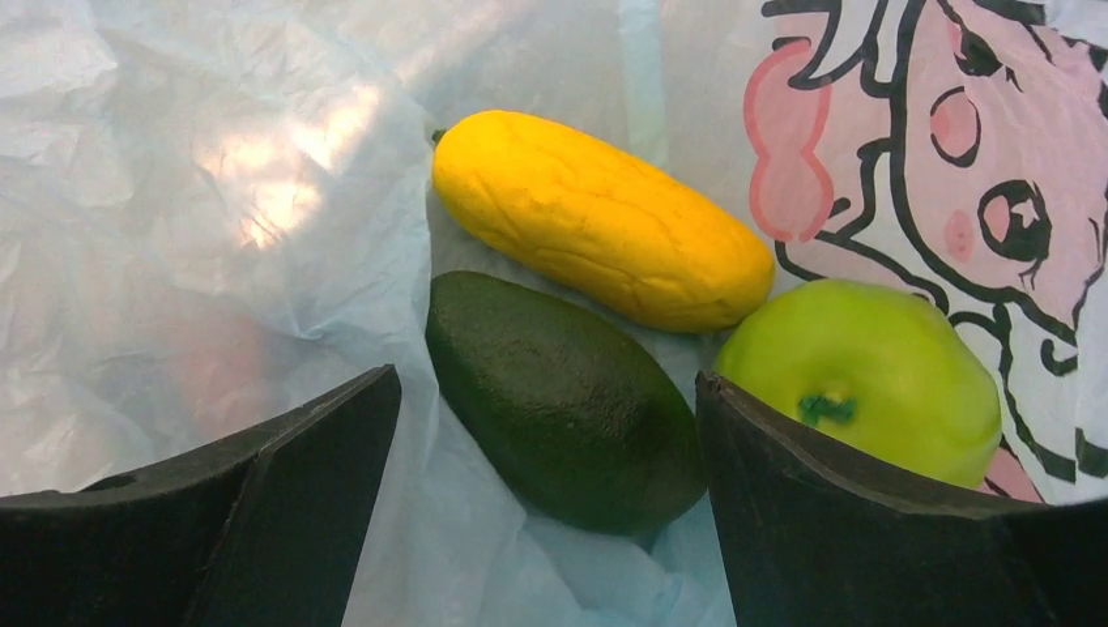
> I'm curious how long the dark green oval fruit @ <562, 406> is.
Best guess, 9.6 centimeters.
> How wide do my fingers need to spread to hold the dark green oval fruit @ <562, 406>?
Looks like 5.4 centimeters.
> Let me know the depth of the yellow-orange elongated fruit @ <602, 216>.
It's about 16.8 centimeters away.
> Tell me the distance from the viewpoint to the bright green apple.
It's roughly 14.6 centimeters from the lens.
